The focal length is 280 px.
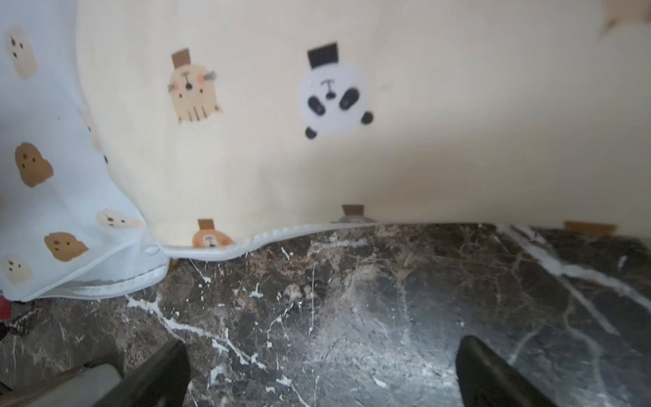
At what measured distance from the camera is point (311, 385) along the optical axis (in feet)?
0.641

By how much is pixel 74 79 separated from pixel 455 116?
262 millimetres

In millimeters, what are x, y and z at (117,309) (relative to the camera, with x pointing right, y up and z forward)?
(-238, -113, 315)

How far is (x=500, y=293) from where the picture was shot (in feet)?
0.479

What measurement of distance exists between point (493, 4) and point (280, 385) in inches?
9.23

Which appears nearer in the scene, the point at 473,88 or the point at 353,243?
the point at 473,88

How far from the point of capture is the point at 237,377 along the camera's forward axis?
22.7 cm

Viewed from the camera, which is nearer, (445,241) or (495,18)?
(495,18)

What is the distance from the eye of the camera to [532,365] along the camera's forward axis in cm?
13.9

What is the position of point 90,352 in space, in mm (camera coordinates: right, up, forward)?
(-290, -171, 339)

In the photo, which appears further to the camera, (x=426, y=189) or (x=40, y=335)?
(x=40, y=335)

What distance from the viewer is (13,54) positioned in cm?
21.0

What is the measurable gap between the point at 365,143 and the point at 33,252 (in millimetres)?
362

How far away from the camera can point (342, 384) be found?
185 mm

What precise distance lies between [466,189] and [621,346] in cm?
10.3

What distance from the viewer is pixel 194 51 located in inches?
4.98

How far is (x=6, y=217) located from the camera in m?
0.266

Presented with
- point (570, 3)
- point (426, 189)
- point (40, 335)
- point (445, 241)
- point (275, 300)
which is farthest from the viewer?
point (40, 335)

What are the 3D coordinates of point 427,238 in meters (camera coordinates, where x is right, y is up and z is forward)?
(0.059, -0.019, 0.163)

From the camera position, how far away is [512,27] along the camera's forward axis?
0.080 metres

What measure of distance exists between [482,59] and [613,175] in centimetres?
4.8

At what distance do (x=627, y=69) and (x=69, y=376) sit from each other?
473 millimetres

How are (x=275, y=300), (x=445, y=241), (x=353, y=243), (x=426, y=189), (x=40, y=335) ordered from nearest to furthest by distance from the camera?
(x=426, y=189) → (x=445, y=241) → (x=353, y=243) → (x=275, y=300) → (x=40, y=335)
